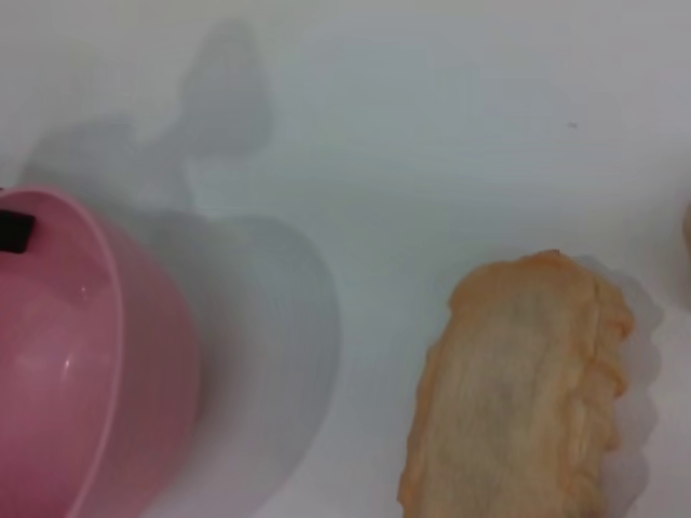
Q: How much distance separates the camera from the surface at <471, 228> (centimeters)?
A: The surface at <471, 228> sits about 24.8 centimeters away.
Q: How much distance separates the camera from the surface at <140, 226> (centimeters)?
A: The surface at <140, 226> sits about 34.0 centimeters away.
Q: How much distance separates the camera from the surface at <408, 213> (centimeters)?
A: The surface at <408, 213> sits about 26.4 centimeters away.
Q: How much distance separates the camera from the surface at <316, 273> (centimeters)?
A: The surface at <316, 273> sits about 27.4 centimeters away.
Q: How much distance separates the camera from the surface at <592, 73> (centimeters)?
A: The surface at <592, 73> sits about 25.1 centimeters away.
